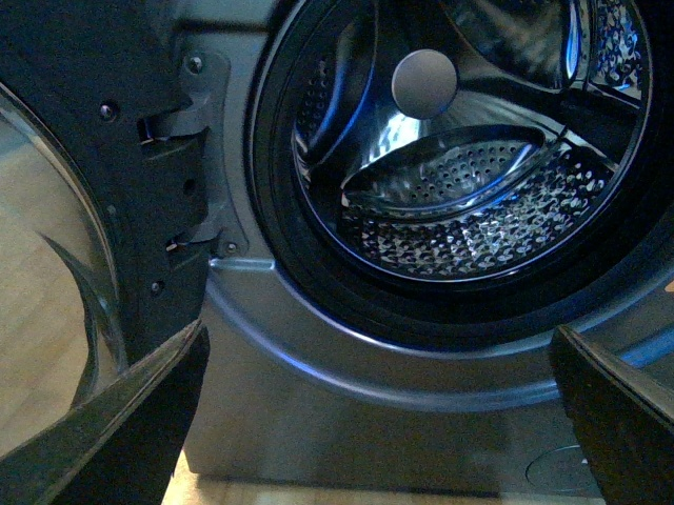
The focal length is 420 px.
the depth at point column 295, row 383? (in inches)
17.8 in or so.
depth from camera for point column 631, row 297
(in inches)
Looks like 15.1 in.
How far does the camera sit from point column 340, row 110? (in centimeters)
Somewhere near 71.7 cm.
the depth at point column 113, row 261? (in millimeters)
About 251 mm from the camera.
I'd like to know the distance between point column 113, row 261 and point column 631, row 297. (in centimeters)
Somewhere around 42.8 cm.
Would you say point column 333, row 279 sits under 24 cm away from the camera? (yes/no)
no
